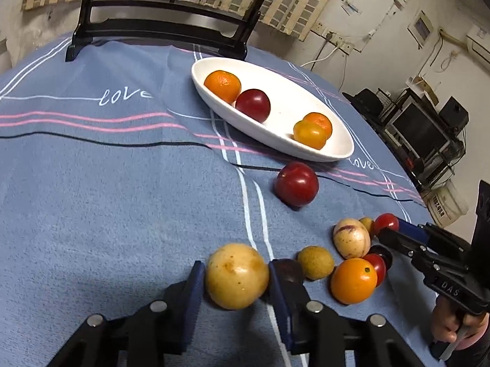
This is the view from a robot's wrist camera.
If this photo were rotated 180 degrees, which side of the yellow-brown fruit at pixel <237, 276> would the pale speckled fruit at pixel <351, 238> be on: left or right?
left
Which sideways nudge to the yellow-brown fruit at pixel <237, 276> is the risky one with the pale speckled fruit at pixel <351, 238> nearby, right or left from the camera's view?
right
